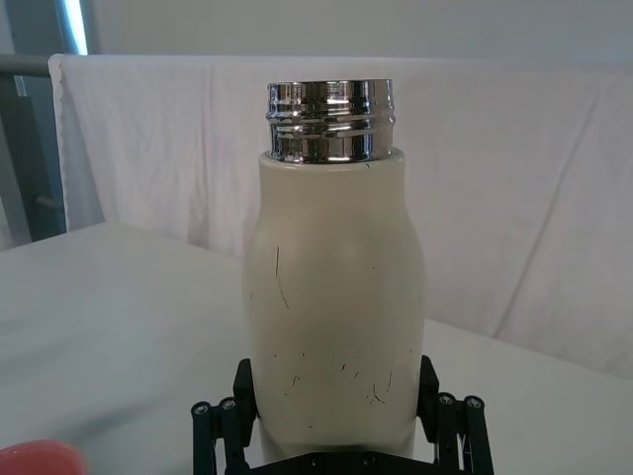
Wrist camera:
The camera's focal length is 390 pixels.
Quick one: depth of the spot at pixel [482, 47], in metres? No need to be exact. about 0.61 m
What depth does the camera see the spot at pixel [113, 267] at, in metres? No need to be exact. about 0.59 m
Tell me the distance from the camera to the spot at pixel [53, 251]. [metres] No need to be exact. about 0.63 m
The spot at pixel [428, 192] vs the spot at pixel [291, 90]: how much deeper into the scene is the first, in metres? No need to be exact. about 0.38 m
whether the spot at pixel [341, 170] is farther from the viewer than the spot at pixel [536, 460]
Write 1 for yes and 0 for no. 0
